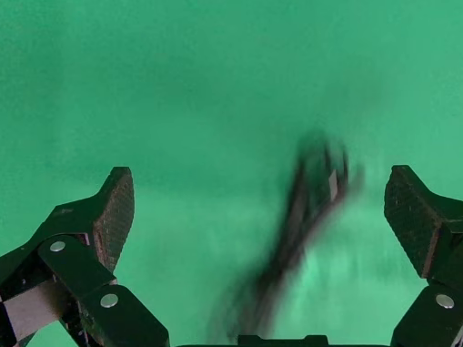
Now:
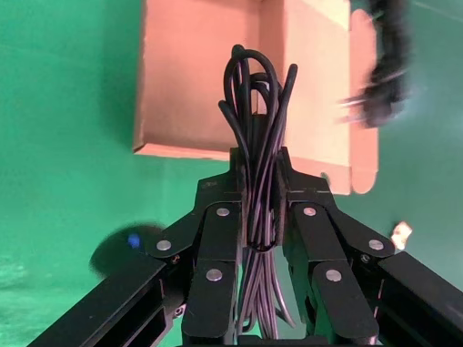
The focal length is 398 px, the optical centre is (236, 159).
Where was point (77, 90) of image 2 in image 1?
out of view
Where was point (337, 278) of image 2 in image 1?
on the gripper
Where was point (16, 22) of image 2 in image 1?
out of view
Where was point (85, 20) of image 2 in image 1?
out of view
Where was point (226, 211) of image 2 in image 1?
on the gripper
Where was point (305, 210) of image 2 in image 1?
on the gripper
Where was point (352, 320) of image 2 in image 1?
on the gripper
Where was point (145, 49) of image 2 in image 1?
out of view
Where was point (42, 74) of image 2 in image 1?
out of view
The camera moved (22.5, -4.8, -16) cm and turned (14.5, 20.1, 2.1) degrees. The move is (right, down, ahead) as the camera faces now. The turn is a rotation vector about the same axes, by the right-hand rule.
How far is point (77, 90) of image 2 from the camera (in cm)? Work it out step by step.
In image 1: out of view, so can't triangulate
Estimated depth: about 45.2 cm
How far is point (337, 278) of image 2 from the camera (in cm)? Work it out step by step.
In image 1: it moves with the camera, so can't triangulate
Estimated depth: about 8.7 cm
